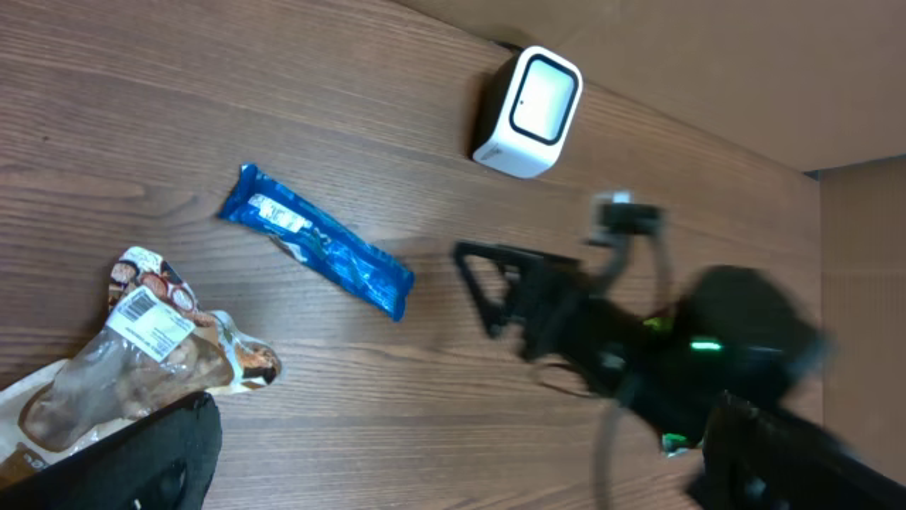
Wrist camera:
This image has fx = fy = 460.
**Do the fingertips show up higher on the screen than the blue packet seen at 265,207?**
no

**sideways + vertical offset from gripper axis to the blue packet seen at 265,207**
left by 16.5 cm and down by 6.5 cm

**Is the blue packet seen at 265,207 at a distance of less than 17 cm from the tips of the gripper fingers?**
no

